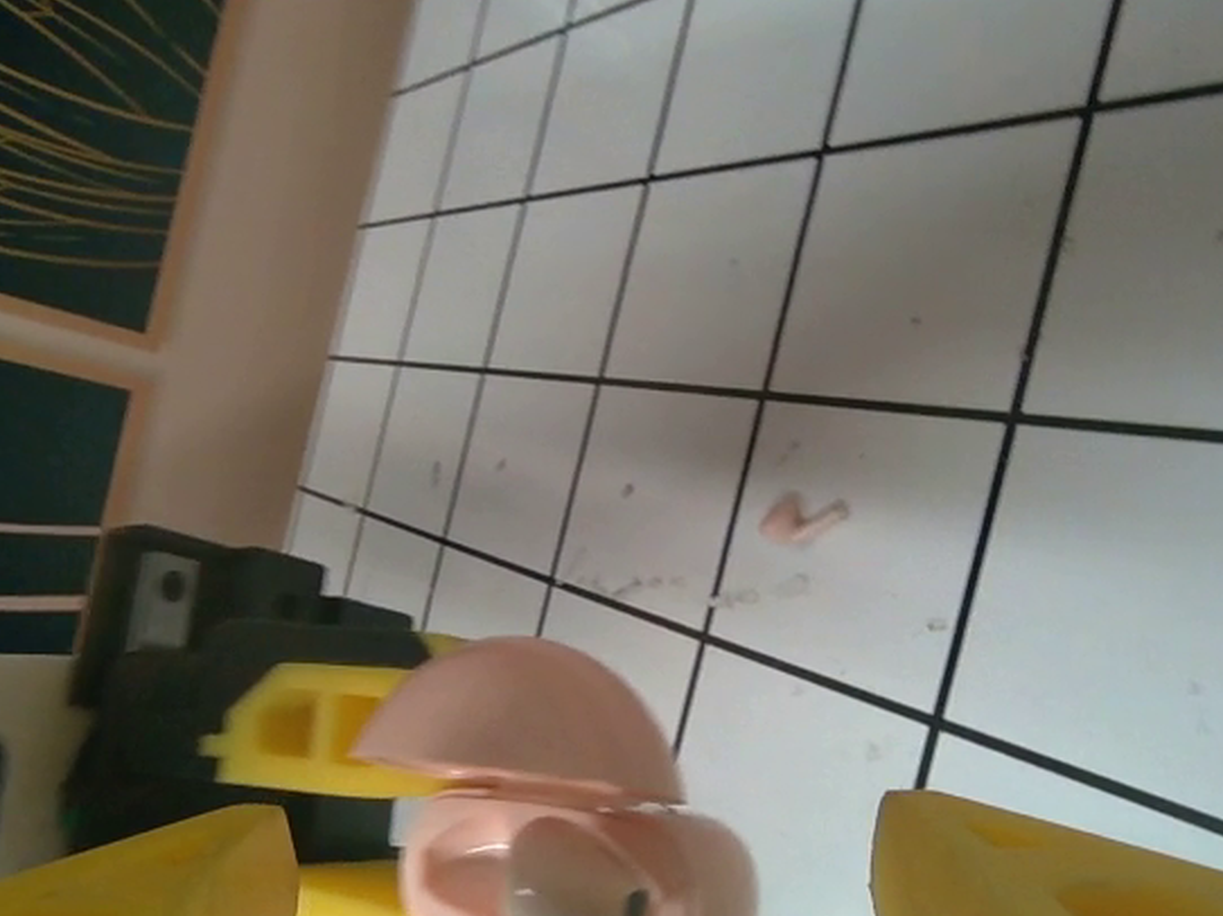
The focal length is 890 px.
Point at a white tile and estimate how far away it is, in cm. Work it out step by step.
Position in the image: (928, 242)
Edges: (891, 401), (952, 139)
Apparent size = sqrt((952 - 891)**2 + (401 - 139)**2) = 269 px
Real size ~ 9.5 cm
Distance from the camera = focal length * real size / apparent size = 890 * 9.5 / 269 = 31.4 cm
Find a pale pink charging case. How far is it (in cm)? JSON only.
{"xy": [538, 734], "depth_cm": 10.1}
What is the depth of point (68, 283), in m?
0.62
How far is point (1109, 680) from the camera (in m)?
0.25
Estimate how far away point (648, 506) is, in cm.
39.6
